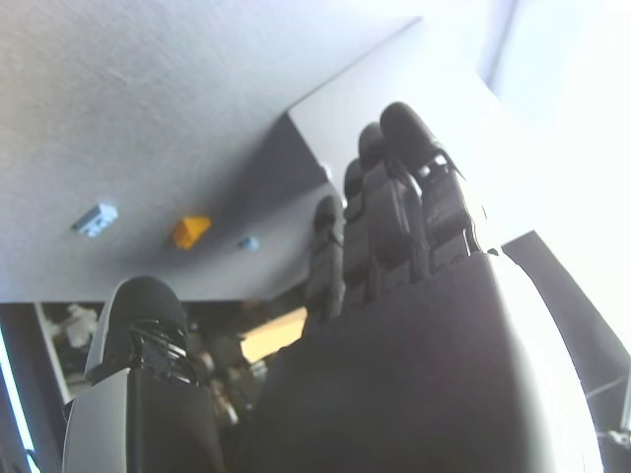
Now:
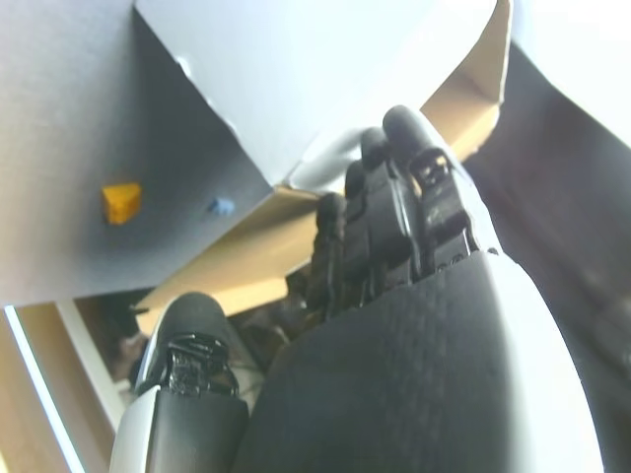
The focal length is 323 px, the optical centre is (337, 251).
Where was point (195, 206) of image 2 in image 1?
[233, 240]
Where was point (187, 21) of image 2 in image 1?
[336, 143]
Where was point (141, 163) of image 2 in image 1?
[221, 204]
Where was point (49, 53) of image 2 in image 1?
[219, 129]
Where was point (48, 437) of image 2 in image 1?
[13, 439]
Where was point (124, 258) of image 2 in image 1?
[157, 274]
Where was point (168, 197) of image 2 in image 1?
[220, 231]
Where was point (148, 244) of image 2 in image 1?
[180, 265]
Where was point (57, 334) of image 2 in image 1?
[30, 331]
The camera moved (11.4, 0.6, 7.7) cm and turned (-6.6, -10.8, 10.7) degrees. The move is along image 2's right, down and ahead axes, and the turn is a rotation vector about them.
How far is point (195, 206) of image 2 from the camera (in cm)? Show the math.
Same point in image 1: (233, 240)
Lens distortion: small
Without the rotation = (233, 240) rotated by (6.6, 10.8, -10.7) degrees = (293, 217)
Parallax in x = 293 - 195 = 98 px
Pixels from centre = 293 - 337 = -44 px
Depth = (focal length * move right - pixels from centre * move ahead) / parallax = (323 * 11.4 - (-44) * 7.7) / 98 = (3682.2 - (-338.8)) / 98 = 4021 / 98 = 41.0 cm
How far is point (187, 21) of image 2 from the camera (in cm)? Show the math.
Same point in image 1: (336, 143)
Lens distortion: small
Without the rotation = (336, 143) rotated by (6.6, 10.8, -10.7) degrees = (374, 95)
Parallax in x = 374 - 187 = 187 px
Pixels from centre = 374 - 337 = 37 px
Depth = (focal length * move right - pixels from centre * move ahead) / parallax = (323 * 11.4 - 37 * 7.7) / 187 = (3682.2 - 284.9) / 187 = 3397.3 / 187 = 18.2 cm
